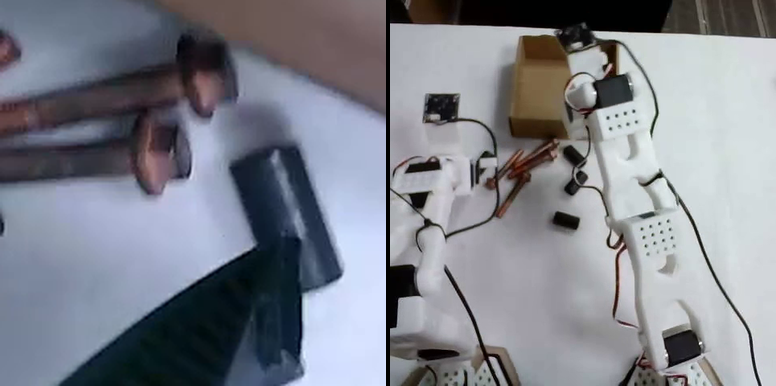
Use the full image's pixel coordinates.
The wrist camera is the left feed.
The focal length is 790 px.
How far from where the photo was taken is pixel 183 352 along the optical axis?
10.9 centimetres

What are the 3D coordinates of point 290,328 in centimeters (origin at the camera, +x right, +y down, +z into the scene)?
(1.5, 2.2, 12.7)

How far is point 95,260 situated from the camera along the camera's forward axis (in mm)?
206

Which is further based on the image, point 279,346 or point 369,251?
point 369,251

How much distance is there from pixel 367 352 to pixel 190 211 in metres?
0.056

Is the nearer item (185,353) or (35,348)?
(185,353)

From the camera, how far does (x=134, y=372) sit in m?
0.105

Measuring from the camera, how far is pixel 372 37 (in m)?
0.184

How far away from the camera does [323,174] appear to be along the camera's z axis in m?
0.193

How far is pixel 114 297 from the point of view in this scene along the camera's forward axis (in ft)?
0.676

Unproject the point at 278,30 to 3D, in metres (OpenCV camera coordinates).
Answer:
(0.020, -0.039, 0.188)

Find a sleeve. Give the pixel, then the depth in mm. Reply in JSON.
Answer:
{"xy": [288, 211], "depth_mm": 178}

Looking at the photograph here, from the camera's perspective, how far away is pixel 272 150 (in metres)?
0.177

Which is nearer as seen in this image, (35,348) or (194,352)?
(194,352)

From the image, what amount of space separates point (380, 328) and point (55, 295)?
0.081 metres

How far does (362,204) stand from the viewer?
0.629ft

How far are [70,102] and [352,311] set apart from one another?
84 millimetres
